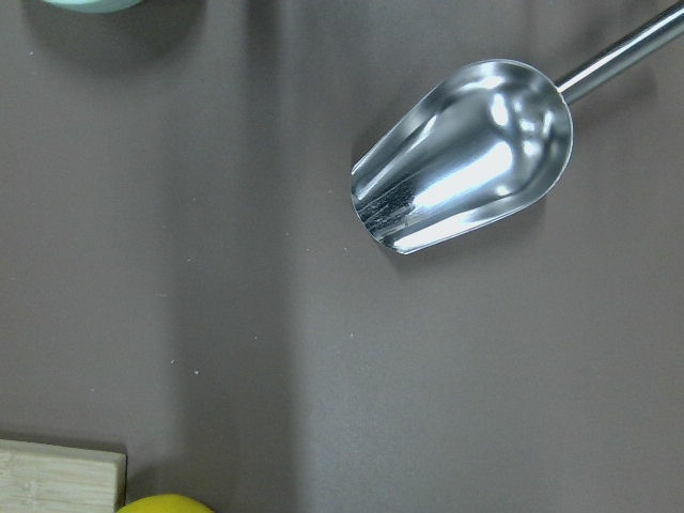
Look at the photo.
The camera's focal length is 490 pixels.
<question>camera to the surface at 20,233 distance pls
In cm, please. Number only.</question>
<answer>36.5</answer>
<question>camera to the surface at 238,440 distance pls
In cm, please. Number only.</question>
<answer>36.8</answer>
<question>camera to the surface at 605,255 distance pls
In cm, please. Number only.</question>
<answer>35.4</answer>
